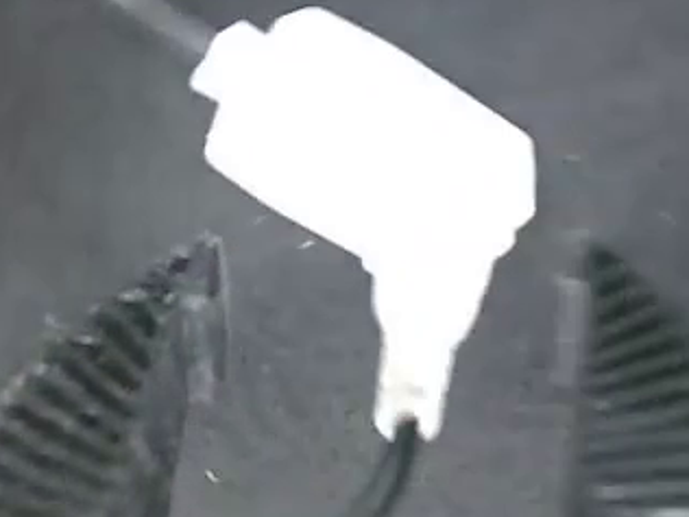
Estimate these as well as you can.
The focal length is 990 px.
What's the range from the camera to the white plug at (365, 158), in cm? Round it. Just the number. 18
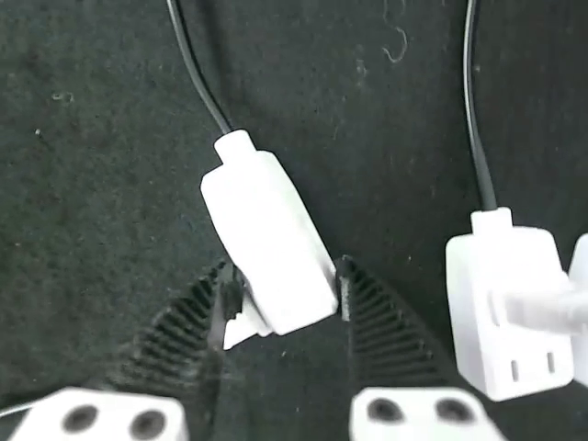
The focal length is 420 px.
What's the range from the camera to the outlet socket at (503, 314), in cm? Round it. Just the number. 12
